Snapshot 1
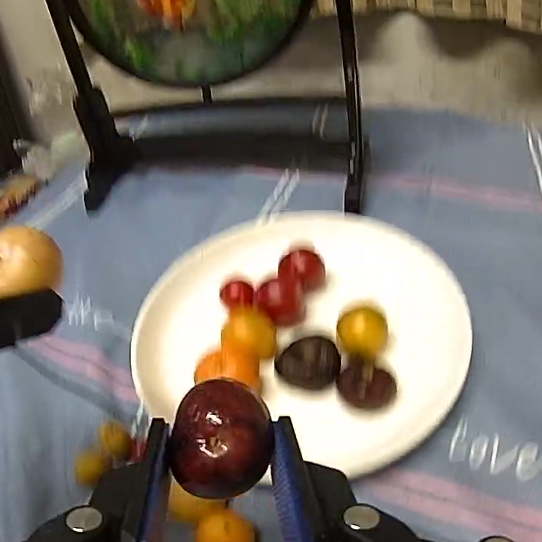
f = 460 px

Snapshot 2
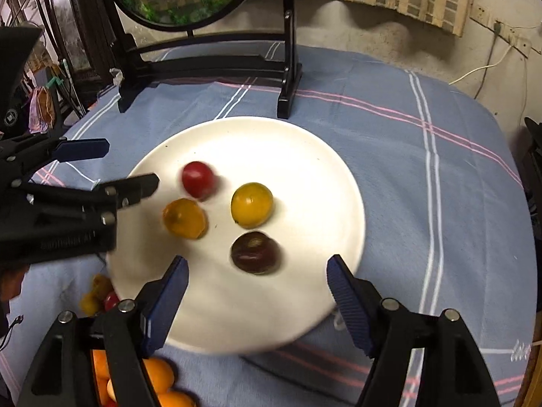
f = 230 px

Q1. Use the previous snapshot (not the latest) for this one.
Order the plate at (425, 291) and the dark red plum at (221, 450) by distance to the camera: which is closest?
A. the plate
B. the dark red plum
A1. B

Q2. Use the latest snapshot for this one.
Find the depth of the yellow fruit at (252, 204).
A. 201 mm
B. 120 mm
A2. A

